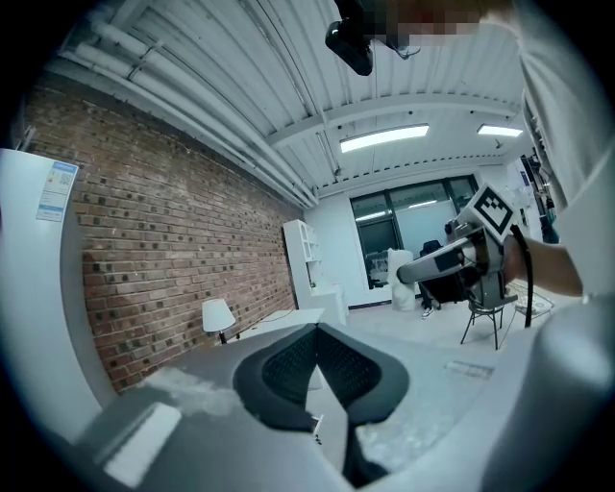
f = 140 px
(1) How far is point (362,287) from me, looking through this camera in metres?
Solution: approximately 2.81 meters
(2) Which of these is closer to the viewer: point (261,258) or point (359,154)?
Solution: point (261,258)
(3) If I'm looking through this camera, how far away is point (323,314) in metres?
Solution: approximately 1.91 meters
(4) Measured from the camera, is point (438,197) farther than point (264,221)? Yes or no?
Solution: yes
